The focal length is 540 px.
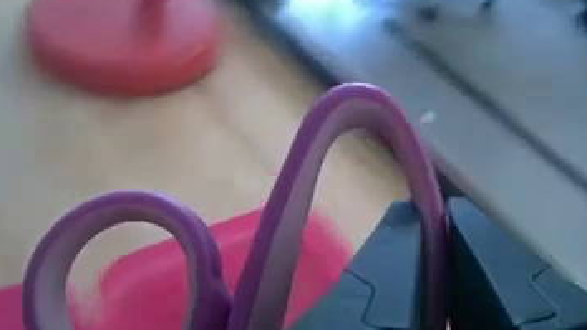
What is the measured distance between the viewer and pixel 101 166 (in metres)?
0.376

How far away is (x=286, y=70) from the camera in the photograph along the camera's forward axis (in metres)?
0.477

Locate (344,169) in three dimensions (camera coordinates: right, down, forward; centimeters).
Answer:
(3.9, 0.3, 40.5)

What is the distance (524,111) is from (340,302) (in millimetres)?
2019

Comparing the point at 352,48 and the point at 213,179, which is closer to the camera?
the point at 213,179

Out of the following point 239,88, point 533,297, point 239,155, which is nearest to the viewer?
point 533,297

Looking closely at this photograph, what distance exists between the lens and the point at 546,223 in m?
1.529

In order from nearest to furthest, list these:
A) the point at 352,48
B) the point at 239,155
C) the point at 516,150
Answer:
the point at 239,155
the point at 516,150
the point at 352,48

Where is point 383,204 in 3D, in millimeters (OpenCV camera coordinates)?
(66, 29, 387)

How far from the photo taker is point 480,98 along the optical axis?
190.7 cm

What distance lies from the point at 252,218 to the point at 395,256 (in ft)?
0.906

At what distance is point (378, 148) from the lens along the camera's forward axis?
42.6 cm

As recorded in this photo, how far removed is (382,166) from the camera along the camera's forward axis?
1.357 feet

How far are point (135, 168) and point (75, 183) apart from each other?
0.118ft

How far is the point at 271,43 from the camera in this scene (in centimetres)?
50.0

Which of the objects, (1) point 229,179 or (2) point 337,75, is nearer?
(1) point 229,179

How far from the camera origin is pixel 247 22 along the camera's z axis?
51.7 cm

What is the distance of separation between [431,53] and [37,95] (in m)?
1.835

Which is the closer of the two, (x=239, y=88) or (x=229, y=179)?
(x=229, y=179)

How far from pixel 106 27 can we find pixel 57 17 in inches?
1.40

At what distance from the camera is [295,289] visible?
330mm

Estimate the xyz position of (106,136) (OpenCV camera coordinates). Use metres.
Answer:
(-0.126, -0.020, 0.394)

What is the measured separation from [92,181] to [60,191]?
0.018m
